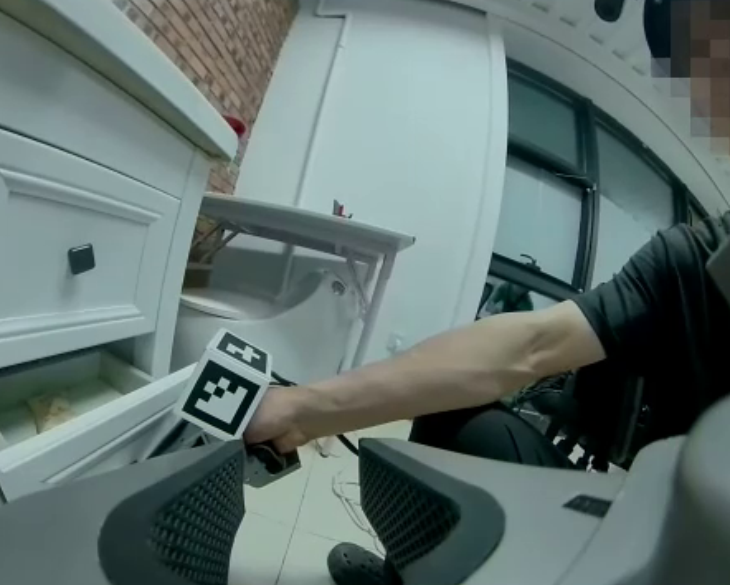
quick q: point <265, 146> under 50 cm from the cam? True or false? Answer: false
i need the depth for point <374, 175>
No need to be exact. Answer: 121 cm
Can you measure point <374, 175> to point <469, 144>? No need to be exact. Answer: 56 cm
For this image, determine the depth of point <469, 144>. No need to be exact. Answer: 125 cm
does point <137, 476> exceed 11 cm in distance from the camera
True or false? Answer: false
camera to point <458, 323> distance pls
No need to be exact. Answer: 122 cm
